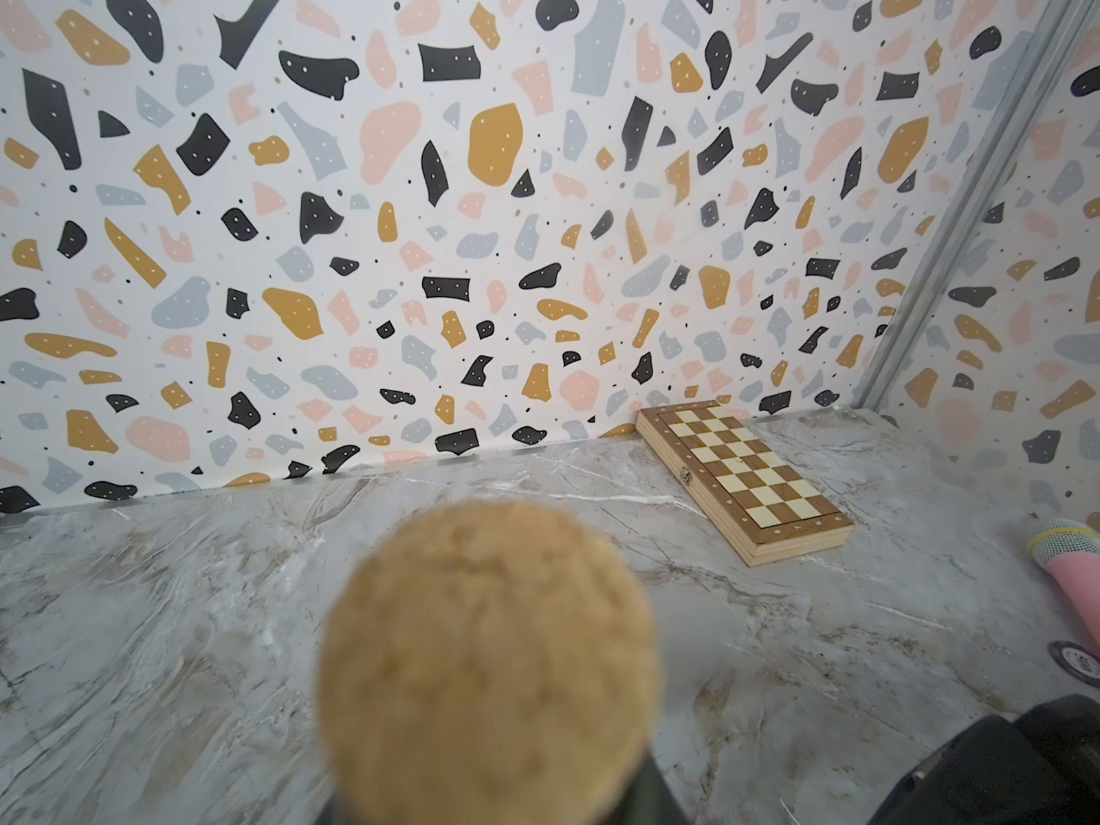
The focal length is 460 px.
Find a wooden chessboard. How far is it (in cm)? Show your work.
Location: (767, 508)
Opposite edges: (654, 408), (809, 551)
Size in pixels = sqrt((809 - 654)^2 + (551 - 408)^2) = 211 px
Actual size: about 24.2 cm
Distance from the camera = focal length * actual size / size in pixels = 460 * 24.2 / 211 = 52.8 cm
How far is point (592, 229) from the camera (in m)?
0.514
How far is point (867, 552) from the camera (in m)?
0.495
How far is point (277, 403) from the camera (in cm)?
52.5
